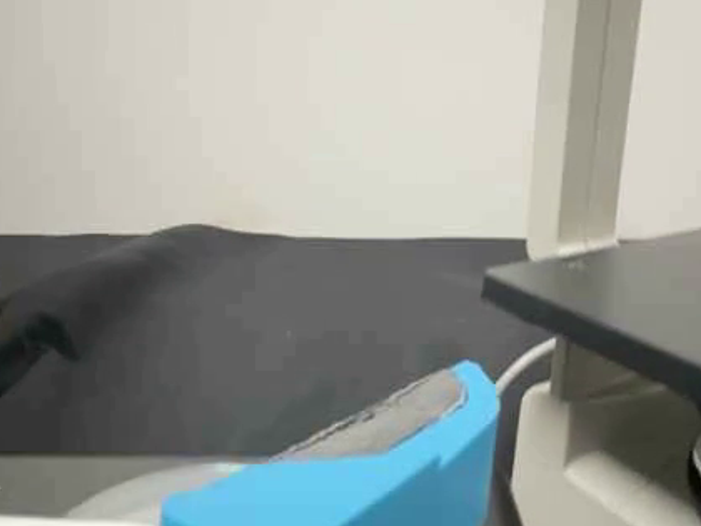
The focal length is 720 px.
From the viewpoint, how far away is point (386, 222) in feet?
3.413

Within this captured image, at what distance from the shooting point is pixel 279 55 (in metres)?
0.990

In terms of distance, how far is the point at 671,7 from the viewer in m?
0.892

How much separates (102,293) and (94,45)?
0.376 m

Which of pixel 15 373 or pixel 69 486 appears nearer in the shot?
pixel 69 486

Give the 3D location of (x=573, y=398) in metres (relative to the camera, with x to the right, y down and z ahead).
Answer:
(0.113, 0.068, 0.360)

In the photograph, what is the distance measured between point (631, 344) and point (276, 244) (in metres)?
0.827

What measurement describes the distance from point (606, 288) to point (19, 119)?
3.265 feet

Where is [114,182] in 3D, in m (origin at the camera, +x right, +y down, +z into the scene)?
(-0.346, -0.117, 1.100)

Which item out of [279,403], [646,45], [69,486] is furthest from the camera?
[646,45]

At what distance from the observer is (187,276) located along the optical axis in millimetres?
942

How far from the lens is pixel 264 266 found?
3.170ft

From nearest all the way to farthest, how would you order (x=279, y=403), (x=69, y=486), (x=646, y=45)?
(x=69, y=486)
(x=279, y=403)
(x=646, y=45)

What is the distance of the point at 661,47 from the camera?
35.72 inches

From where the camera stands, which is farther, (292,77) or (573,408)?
(292,77)

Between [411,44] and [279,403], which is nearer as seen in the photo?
[279,403]

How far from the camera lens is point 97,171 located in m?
1.097

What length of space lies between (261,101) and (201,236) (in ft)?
0.674

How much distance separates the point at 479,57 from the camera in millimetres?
952

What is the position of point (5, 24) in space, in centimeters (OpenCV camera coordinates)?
(-46.8, -32.5, 104.4)

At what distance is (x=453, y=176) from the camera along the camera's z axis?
1006 mm

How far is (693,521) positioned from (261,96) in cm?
82.2

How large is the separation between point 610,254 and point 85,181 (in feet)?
3.015
